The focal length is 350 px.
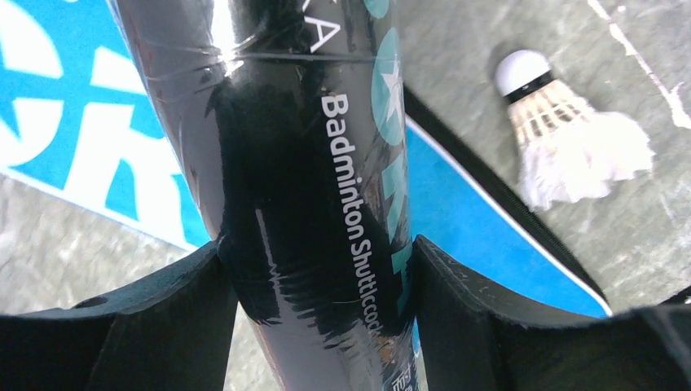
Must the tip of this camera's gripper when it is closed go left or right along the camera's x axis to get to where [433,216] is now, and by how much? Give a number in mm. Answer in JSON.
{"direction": "right", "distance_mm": 65}

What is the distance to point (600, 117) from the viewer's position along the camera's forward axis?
7.15 inches

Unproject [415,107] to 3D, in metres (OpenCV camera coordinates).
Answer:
(0.043, -0.056, 0.216)

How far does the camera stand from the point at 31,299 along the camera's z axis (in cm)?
29.3

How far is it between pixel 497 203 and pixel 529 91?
7.1cm

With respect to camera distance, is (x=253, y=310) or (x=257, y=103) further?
(x=253, y=310)

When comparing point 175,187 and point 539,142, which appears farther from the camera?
point 175,187

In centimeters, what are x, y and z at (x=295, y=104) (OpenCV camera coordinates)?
(-1.1, -2.1, 7.8)

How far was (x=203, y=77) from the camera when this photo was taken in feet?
0.248

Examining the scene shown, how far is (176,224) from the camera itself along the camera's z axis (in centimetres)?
24.0

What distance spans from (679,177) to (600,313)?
10.3 centimetres

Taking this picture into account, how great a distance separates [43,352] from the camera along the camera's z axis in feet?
0.130

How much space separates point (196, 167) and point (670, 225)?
0.303 metres

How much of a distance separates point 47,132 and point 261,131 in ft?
0.749

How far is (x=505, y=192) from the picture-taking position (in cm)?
23.1

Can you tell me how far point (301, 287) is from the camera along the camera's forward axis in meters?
0.101

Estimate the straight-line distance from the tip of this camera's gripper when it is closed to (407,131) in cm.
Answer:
9.7

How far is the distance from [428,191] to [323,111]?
0.160m

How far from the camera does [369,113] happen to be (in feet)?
0.281

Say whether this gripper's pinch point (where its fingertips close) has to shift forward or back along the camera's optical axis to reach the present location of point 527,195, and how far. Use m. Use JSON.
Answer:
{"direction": "forward", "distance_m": 0.053}

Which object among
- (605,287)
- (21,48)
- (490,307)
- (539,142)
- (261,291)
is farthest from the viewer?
(605,287)

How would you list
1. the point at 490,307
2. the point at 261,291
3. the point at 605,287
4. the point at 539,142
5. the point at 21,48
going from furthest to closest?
the point at 605,287 > the point at 21,48 > the point at 539,142 > the point at 261,291 > the point at 490,307

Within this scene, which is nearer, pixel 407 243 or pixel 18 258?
pixel 407 243

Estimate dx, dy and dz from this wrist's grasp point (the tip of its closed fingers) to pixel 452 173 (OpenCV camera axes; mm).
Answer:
(74, -33, 73)

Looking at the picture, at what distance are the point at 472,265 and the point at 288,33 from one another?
0.709 ft

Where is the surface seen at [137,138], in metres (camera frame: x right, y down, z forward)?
(-0.133, -0.038, 0.224)

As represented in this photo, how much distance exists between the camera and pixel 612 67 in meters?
0.206
